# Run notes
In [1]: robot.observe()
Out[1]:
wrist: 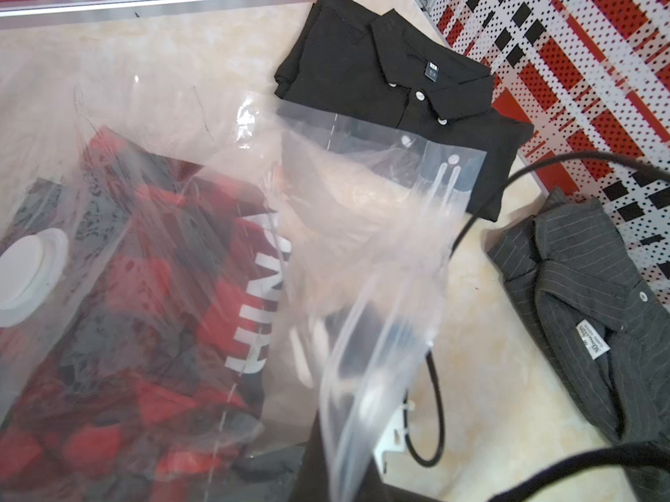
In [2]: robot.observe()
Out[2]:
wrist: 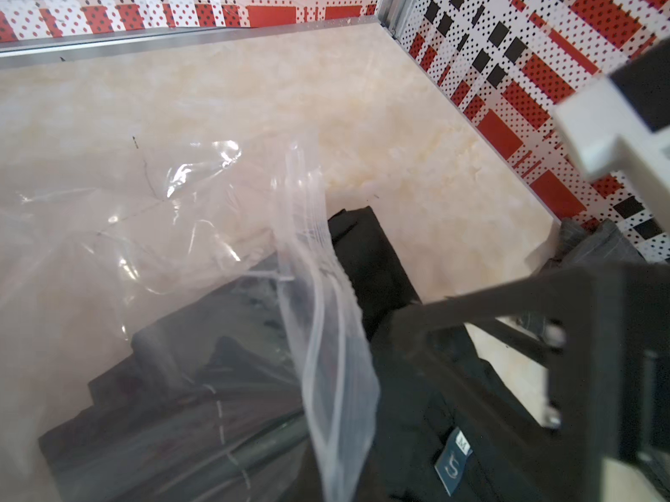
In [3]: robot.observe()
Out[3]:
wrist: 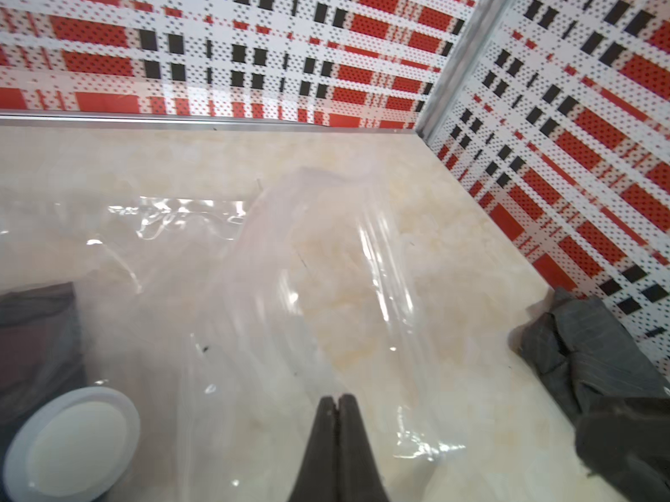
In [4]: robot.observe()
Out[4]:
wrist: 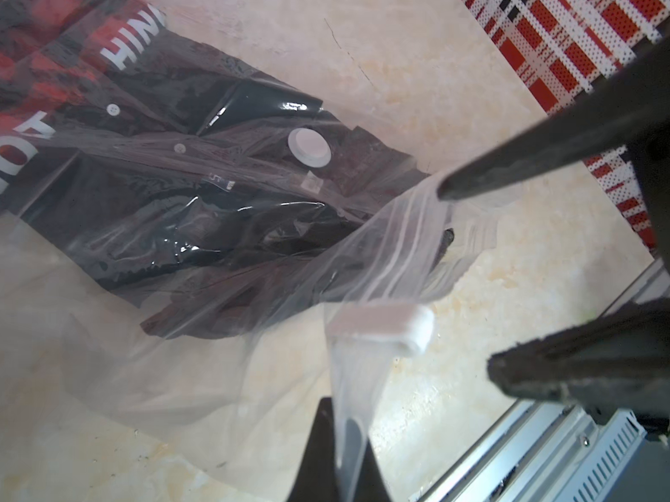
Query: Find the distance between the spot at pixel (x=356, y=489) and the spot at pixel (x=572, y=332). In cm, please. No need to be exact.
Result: 8
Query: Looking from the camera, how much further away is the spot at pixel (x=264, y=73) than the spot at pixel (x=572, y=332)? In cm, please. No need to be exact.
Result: 32
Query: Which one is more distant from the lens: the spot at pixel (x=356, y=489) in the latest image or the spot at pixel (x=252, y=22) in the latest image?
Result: spot at pixel (x=252, y=22) in the latest image
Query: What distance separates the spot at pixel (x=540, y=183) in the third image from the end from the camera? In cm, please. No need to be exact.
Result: 41
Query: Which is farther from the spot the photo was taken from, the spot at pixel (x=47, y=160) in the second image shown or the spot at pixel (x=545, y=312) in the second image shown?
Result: spot at pixel (x=47, y=160) in the second image shown
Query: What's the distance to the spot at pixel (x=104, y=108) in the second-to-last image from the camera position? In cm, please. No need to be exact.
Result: 37
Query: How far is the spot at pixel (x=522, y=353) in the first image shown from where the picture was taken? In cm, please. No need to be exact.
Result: 29
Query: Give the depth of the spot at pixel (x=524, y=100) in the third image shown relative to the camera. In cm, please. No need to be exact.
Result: 48
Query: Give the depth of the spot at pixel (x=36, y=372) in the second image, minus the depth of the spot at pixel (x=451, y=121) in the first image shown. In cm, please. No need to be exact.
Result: -18
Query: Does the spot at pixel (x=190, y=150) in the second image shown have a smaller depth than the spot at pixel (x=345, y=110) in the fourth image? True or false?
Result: true
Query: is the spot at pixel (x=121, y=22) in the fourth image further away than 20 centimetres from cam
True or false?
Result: true
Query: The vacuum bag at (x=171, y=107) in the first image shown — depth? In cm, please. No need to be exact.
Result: 28
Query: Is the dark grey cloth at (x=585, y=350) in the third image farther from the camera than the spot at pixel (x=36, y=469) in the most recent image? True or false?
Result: true
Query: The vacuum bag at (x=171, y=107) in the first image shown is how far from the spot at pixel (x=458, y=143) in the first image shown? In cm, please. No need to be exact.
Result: 31
